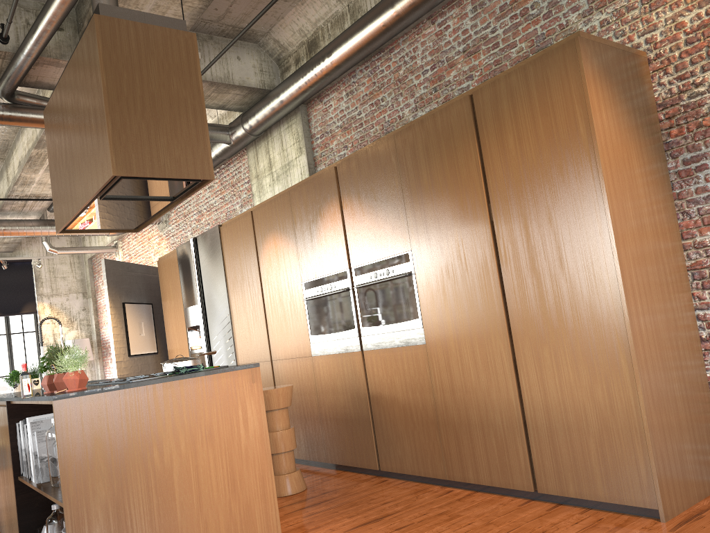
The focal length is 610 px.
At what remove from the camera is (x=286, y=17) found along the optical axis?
7.44 metres

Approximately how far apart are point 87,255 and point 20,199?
5.48 metres

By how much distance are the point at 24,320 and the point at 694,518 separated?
16.0m

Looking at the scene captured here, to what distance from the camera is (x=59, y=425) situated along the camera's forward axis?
10.8 ft

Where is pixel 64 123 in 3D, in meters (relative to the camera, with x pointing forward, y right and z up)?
(4.55, -2.15, 1.20)

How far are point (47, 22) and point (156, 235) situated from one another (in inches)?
282

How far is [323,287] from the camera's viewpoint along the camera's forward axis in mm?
6254

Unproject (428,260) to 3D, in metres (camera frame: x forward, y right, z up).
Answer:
(5.02, 0.60, 0.21)

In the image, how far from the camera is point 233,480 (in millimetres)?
3810

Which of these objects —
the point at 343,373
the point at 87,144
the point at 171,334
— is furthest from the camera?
the point at 171,334

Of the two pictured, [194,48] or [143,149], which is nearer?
[143,149]

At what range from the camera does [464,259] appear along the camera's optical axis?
4.71 m

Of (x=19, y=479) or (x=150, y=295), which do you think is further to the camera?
(x=150, y=295)

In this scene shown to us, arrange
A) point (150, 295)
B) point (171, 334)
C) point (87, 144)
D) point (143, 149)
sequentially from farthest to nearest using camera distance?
point (150, 295)
point (171, 334)
point (87, 144)
point (143, 149)

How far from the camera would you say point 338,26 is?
7081mm

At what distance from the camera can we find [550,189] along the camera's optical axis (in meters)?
4.07

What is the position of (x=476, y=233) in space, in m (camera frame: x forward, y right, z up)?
(4.60, 0.91, 0.40)

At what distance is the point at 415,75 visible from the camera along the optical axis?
6.29m

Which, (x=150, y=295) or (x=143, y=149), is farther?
(x=150, y=295)

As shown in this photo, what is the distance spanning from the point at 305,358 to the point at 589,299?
346cm

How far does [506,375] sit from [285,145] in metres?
4.90

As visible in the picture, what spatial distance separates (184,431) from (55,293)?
1422cm

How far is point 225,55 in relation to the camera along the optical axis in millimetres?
7699
